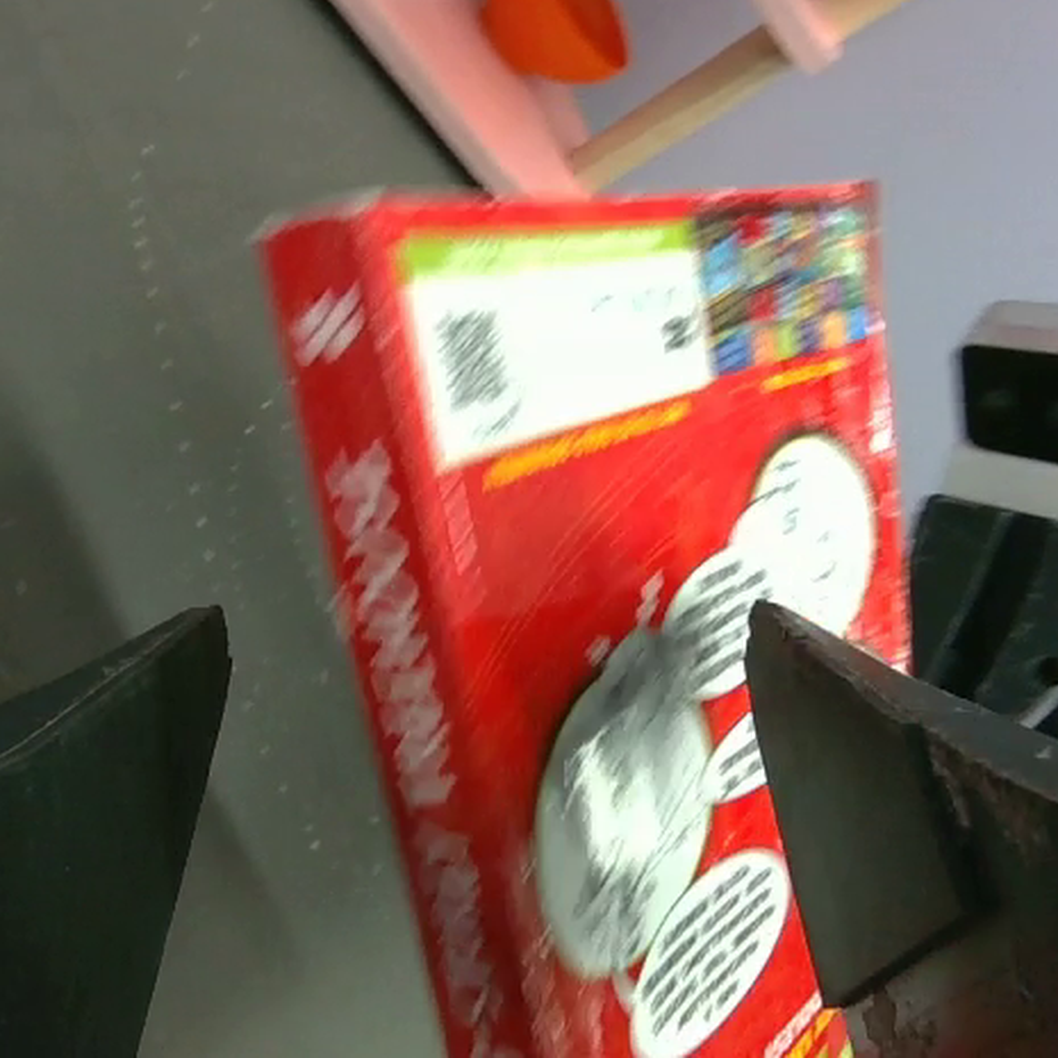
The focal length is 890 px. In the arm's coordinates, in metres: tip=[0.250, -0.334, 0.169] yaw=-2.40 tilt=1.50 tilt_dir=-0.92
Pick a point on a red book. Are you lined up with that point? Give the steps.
Red book: pixel (624, 558)
Spot straight below the gripper: (481, 627)
Offset right in the image ≈ 0.003 m
Offset up in the image ≈ 0.004 m
Image right, in the arm's axes = (cos(yaw), sin(yaw)) = (cos(-2.40), sin(-2.40)) = (-0.737, -0.675)
Image up, in the arm's axes = (-sin(yaw), cos(yaw)) = (0.675, -0.737)
Move = offset right · image right + offset up · image up = 0.003 · (-0.737, -0.675) + 0.004 · (0.675, -0.737) = (0.000, -0.005) m
New position = tip + move = (0.250, -0.334) + (0.000, -0.005) = (0.250, -0.339) m
Length of the move = √(0.000² + (-0.005)²) = 0.005 m
Lined up (within 0.02 m)? 0.005 < 0.02, so yes
